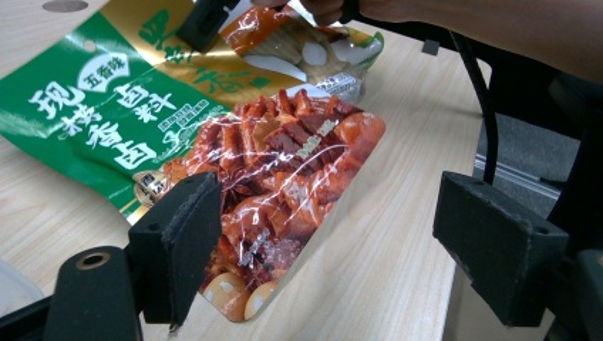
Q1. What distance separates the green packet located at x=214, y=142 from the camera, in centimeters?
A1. The depth at the green packet located at x=214, y=142 is 19.8 cm.

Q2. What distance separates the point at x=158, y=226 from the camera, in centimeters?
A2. The depth at the point at x=158, y=226 is 6.7 cm.

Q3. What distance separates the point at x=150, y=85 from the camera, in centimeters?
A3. The depth at the point at x=150, y=85 is 22.3 cm.

